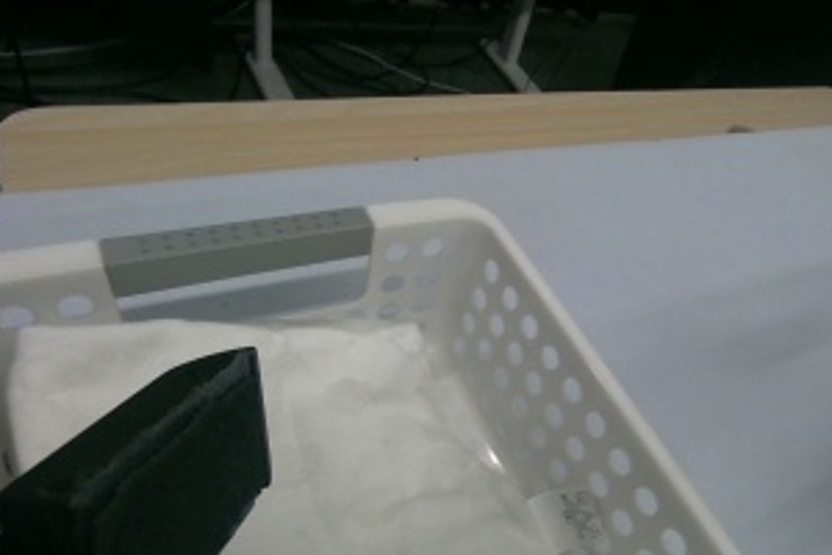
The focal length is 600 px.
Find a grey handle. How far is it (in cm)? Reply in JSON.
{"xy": [237, 248], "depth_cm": 18.5}
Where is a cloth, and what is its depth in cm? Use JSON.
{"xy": [378, 467], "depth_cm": 20.9}
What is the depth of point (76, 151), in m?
0.320
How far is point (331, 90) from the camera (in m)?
1.559
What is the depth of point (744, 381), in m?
0.318
